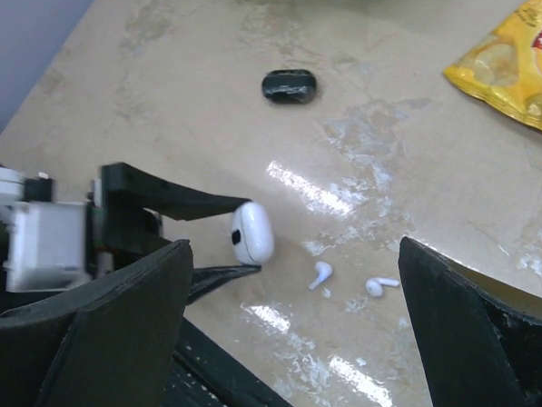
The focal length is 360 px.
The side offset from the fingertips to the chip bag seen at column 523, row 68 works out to 0.222 m to the right.
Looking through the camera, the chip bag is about 0.345 m away.
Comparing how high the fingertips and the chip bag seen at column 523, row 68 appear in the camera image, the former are lower.
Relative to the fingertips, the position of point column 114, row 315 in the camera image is lower.
